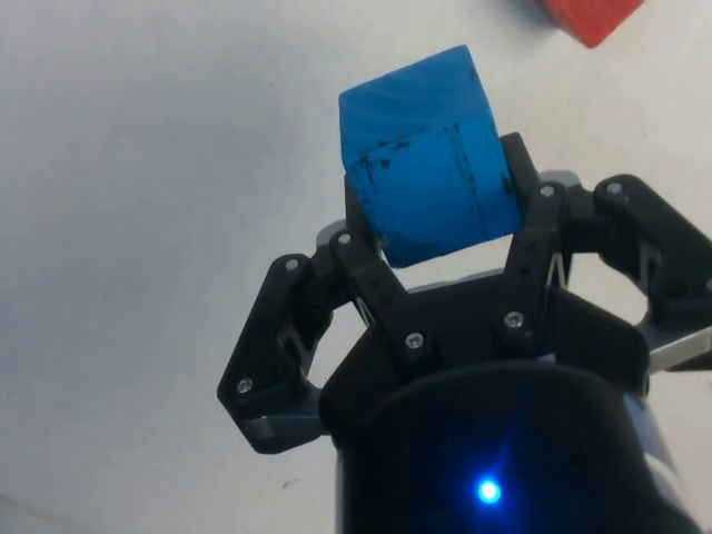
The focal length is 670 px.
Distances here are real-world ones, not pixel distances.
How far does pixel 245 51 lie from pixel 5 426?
1.094 ft

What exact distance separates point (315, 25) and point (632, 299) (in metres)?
0.288

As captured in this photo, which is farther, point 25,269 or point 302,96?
point 25,269

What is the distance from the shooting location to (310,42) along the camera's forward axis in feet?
1.228

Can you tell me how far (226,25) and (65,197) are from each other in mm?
145

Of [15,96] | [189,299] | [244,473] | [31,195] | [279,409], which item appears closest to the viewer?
[279,409]

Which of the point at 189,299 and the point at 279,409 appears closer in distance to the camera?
the point at 279,409

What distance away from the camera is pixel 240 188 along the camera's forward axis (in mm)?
417

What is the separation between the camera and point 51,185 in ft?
1.339

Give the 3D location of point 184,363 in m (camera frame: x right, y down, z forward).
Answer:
(-0.124, 0.060, 0.484)

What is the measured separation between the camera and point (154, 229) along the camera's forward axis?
428mm

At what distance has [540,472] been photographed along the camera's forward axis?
104mm

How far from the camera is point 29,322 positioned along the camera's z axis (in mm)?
458

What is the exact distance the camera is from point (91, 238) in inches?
16.86

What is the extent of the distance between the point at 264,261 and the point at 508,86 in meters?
0.187

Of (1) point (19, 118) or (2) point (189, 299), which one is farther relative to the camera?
(2) point (189, 299)

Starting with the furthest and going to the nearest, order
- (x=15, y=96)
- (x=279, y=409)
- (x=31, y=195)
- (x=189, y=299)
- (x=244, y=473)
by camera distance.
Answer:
(x=244, y=473) > (x=189, y=299) > (x=31, y=195) > (x=15, y=96) > (x=279, y=409)

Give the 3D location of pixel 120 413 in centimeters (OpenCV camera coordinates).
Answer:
(-17.6, 10.0, 50.5)

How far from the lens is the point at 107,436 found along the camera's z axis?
0.516 m

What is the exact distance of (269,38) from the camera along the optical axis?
14.62 inches

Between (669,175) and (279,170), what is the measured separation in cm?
24.5

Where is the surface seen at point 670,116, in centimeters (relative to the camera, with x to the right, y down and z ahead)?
(18.8, -9.8, 41.1)

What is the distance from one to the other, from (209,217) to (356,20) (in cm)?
14.8
